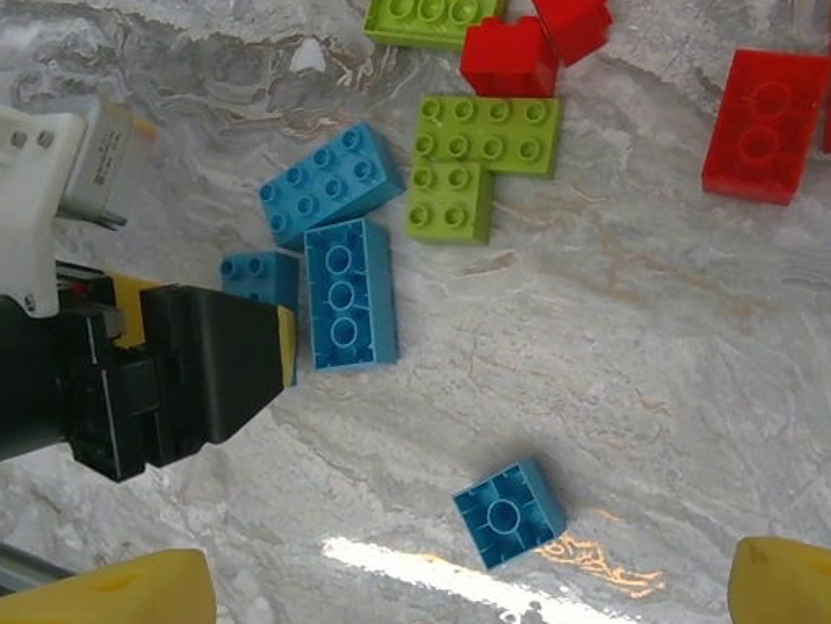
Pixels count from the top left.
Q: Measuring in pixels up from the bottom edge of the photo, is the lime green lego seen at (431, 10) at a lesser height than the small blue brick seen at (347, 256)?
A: No.
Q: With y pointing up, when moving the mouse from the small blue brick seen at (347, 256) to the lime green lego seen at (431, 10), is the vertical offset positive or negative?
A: Positive.
